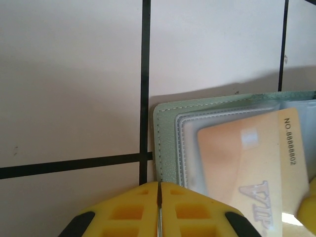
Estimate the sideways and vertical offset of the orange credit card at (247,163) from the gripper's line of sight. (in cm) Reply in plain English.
The in-plane displacement between the gripper axis and the orange credit card at (247,163) amounts to 5 cm to the right and 0 cm up.
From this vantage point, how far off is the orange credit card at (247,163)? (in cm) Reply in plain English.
Measured from the camera, the orange credit card at (247,163) is 11 cm away.
